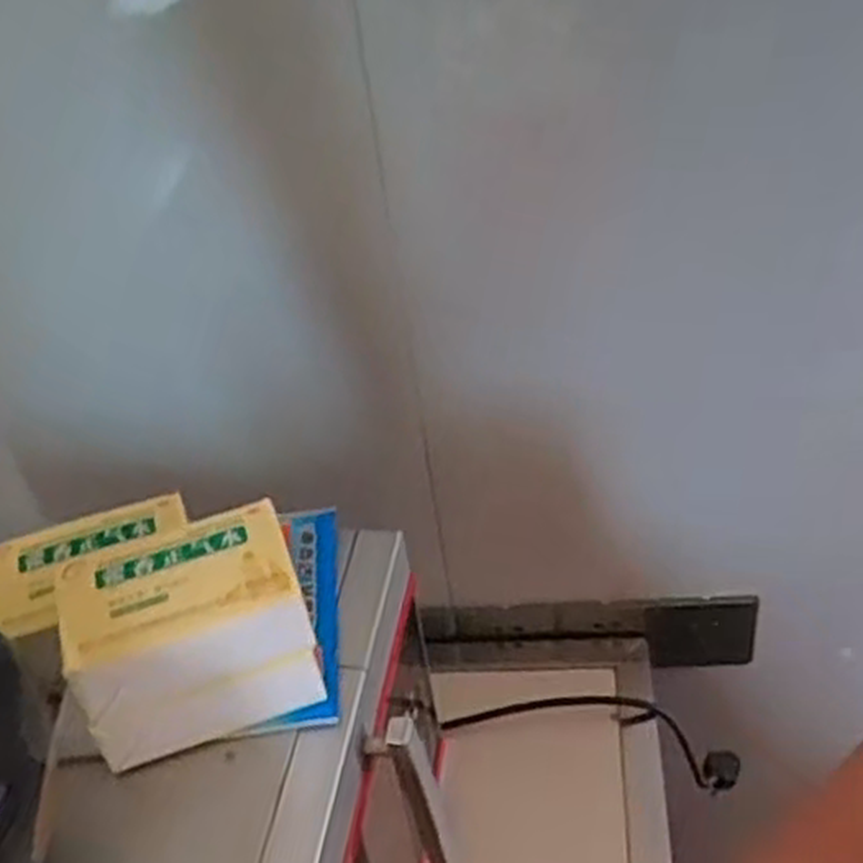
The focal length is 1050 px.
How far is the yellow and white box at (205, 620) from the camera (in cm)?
50.2
